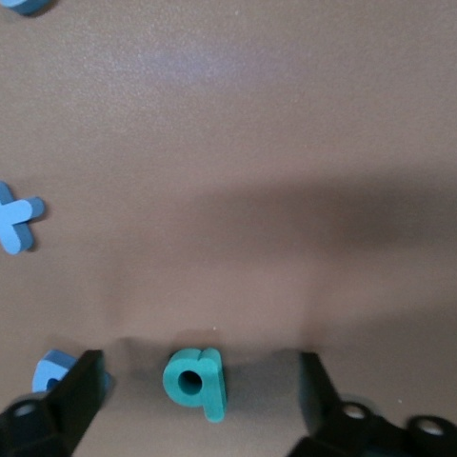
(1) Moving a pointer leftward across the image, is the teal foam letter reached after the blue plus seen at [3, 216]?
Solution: no
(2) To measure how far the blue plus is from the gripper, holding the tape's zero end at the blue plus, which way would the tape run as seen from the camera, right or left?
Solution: right
